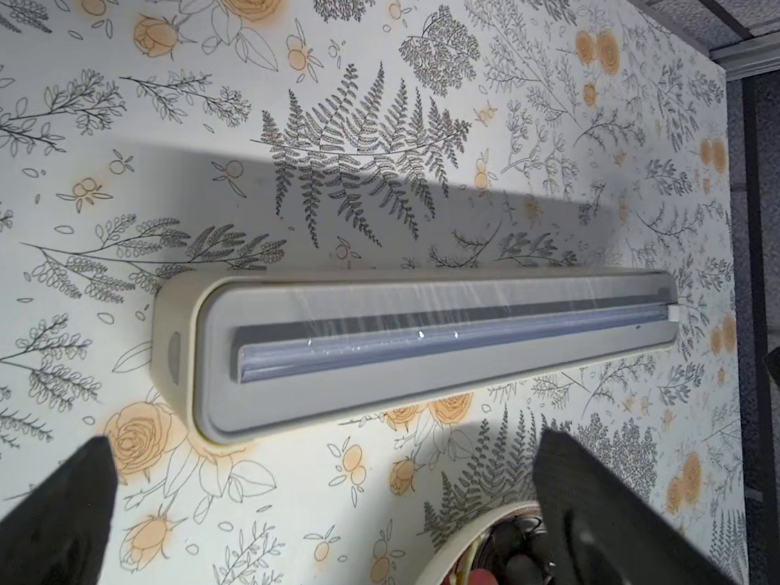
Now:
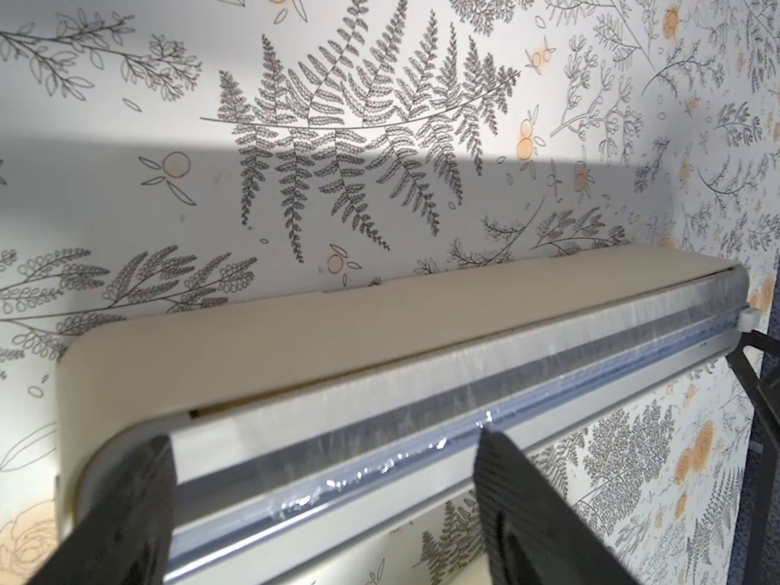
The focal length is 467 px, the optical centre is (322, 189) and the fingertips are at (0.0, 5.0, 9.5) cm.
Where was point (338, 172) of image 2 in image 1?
[341, 184]
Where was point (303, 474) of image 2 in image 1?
[331, 334]
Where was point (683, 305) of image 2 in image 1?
[614, 292]
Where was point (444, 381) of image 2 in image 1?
[422, 303]
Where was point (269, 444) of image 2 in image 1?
[310, 315]
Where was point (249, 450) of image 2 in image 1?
[297, 315]
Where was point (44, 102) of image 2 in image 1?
[158, 123]
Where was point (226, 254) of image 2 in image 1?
[265, 234]
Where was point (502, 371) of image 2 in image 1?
[465, 308]
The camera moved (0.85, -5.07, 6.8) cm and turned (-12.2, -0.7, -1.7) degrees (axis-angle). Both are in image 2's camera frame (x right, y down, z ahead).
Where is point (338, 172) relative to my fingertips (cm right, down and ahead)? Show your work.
Same point in image 1: (341, 184)
Lens distortion: small
Without the rotation = (341, 184) rotated by (12.2, 0.7, 1.7) degrees = (349, 83)
Parallax in y = 83 − 172 = -89 px
Pixels from centre = 83 − 189 = -106 px
Depth = (focal length × move down − pixels from centre × move ahead) / parallax = (467 × (-5.07) − (-106) × 6.8) / (-89) = (-2367.69 − (-720.8)) / (-89) = -1646.89 / (-89) = 18.5 cm
Right of the camera = (x − centre x) × depth / focal length = (338 − 322) × 18.5 / 467 = 0.6 cm
Down from the camera = (y − centre y) × depth / focal length = (172 − 189) × 18.5 / 467 = -0.7 cm
From the fingertips = (right, down, depth) − fingertips = (0.6, -0.7, 18.5) − (0.0, 5.0, 9.5) = (0.6, -5.7, 9.0) cm
Would closing now pinch that exact spot? no
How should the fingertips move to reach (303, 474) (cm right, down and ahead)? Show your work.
Same point in image 1: (331, 334)
Lens distortion: small
Without the rotation = (331, 334) rotated by (12.2, 0.7, 1.7) degrees = (334, 231)
Parallax in y = 231 − 474 = -243 px
Pixels from centre = 231 − 189 = 42 px
Depth = (focal length × move down − pixels from centre × move ahead) / parallax = (467 × (-5.07) − 42 × 6.8) / (-243) = (-2367.69 − 285.6) / (-243) = -2653.29 / (-243) = 10.9 cm
Right of the camera ≈ -0.4 cm
Down from the camera ≈ 6.2 cm
From the fingertips = (right, down, depth) − fingertips = (-0.4, 6.2, 10.9) − (0.0, 5.0, 9.5) = (-0.4, 1.2, 1.4) cm
Would closing now pinch that exact spot? maybe
